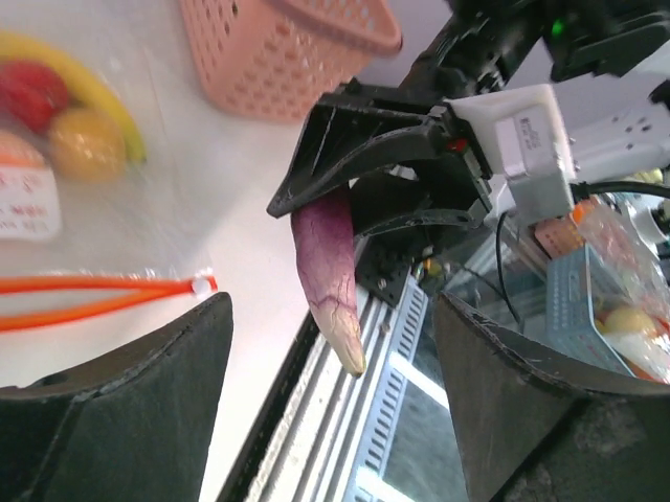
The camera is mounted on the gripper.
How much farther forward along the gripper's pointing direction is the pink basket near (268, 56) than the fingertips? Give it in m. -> 0.330
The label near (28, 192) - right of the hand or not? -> nope
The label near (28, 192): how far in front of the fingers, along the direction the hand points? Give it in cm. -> 11.9
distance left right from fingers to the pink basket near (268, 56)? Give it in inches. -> 2.6 left
